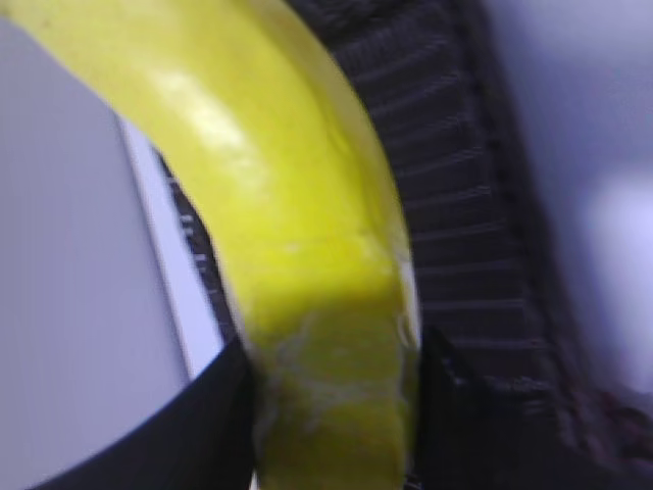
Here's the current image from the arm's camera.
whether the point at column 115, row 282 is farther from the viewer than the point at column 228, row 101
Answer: yes
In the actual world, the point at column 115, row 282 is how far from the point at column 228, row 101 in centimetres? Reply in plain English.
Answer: About 47.5 centimetres.
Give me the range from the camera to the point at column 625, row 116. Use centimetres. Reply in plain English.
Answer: Its depth is about 24.2 centimetres.
